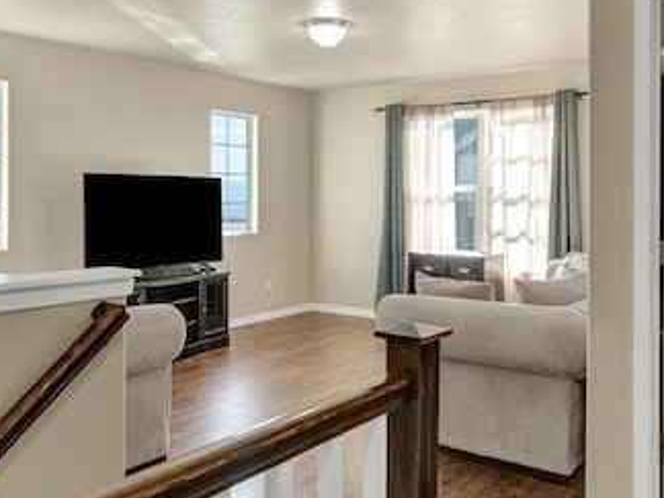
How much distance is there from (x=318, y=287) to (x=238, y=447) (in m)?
6.73

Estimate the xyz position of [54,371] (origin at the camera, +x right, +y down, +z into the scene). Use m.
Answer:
(-0.81, 0.35, 2.19)

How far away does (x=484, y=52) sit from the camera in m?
5.40

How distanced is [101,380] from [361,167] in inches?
209

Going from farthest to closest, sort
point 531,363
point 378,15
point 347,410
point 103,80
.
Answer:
point 103,80 > point 378,15 > point 531,363 > point 347,410

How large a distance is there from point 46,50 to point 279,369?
3.02 metres

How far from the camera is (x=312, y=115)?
7806 millimetres

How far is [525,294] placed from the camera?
12.1ft

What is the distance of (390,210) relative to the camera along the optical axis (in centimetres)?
704

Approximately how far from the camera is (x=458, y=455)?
3636 millimetres

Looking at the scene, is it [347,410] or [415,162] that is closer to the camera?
[347,410]

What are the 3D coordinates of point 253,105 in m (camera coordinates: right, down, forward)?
(-0.81, -1.51, 7.10)

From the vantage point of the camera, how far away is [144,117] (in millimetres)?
6060

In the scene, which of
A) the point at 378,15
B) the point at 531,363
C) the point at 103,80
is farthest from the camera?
the point at 103,80

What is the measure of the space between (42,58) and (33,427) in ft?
12.8

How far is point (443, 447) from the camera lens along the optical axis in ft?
12.1

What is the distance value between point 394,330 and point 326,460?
12.6 inches

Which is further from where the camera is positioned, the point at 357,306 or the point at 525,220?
the point at 357,306

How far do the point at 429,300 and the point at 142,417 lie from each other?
1.54m

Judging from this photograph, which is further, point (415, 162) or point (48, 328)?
point (415, 162)

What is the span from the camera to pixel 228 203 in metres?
7.05

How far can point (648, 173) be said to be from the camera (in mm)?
2418

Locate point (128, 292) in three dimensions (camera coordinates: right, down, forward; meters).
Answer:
(-0.67, 0.13, 2.42)
